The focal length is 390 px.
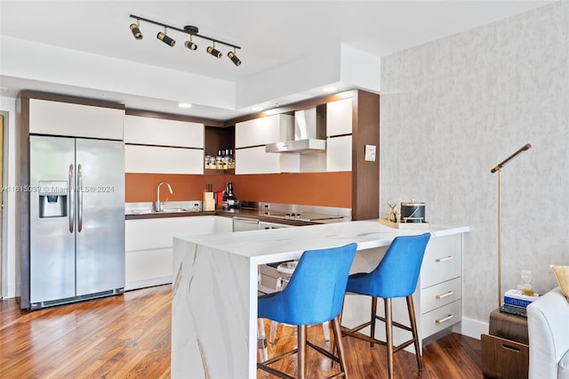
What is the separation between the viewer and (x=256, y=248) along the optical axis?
194 cm

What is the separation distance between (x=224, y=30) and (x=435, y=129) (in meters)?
2.05

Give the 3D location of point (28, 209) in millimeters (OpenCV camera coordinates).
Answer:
(-2579, 201, 3871)

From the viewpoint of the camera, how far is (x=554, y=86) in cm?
276

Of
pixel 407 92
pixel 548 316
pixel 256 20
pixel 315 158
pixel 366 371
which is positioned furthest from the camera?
pixel 315 158

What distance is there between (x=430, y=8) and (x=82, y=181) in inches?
146

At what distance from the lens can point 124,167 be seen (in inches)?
173

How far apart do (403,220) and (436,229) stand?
260 millimetres

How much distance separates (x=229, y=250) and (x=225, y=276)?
12 centimetres

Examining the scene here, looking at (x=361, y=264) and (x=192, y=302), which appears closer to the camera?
(x=192, y=302)

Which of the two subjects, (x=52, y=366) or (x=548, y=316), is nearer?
(x=548, y=316)

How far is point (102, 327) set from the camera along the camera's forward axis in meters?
3.38

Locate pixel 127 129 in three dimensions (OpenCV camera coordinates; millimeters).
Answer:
(-1971, -754, 4836)

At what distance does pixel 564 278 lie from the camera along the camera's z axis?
2.26m

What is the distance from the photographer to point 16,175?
430 centimetres

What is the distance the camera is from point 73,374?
2.54m

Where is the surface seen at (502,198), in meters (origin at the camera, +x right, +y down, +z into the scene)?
(1.73, 0.07, 3.05)

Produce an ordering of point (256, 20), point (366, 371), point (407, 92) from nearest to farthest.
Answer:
point (366, 371) → point (256, 20) → point (407, 92)

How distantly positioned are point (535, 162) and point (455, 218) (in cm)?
76

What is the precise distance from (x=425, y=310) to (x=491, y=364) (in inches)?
20.5

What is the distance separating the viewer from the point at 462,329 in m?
3.26

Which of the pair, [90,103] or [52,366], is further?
[90,103]

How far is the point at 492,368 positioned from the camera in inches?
98.7
